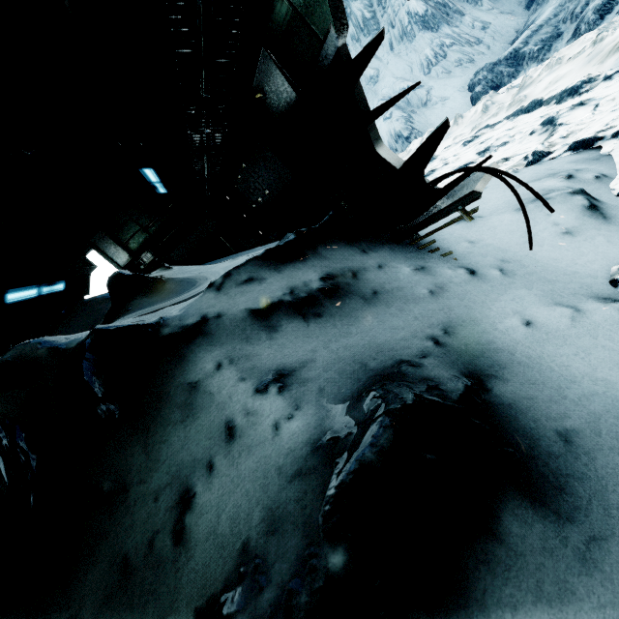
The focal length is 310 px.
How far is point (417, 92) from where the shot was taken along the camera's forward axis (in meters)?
18.0

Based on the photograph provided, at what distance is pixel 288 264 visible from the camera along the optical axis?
204cm

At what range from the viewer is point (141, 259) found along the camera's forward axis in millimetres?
5438

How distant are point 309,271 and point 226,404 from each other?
3.39ft

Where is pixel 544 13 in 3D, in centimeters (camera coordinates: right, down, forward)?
(1171, -1480, 1545)

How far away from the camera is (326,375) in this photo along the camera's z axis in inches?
53.6

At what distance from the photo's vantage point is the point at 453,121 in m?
13.9

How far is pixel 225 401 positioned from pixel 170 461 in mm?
306

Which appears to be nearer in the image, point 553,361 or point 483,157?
point 553,361

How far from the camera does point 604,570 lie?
0.81 metres

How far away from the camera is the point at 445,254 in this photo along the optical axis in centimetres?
237

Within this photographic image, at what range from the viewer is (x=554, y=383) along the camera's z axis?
143cm

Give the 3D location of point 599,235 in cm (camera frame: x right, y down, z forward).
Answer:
(222, -57, 238)

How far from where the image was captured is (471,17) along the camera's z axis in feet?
60.8

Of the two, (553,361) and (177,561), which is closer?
(177,561)

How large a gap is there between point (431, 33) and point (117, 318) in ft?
81.2

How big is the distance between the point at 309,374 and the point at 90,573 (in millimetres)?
1071

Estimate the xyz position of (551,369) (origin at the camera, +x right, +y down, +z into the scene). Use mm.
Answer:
(1176, 293, 1502)

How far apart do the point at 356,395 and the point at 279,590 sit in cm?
61

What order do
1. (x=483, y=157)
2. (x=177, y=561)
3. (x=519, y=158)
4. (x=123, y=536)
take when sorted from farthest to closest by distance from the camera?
(x=483, y=157) → (x=519, y=158) → (x=123, y=536) → (x=177, y=561)

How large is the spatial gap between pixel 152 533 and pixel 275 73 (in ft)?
8.40

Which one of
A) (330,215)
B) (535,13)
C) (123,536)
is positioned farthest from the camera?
(535,13)

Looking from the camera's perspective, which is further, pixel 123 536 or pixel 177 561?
pixel 123 536
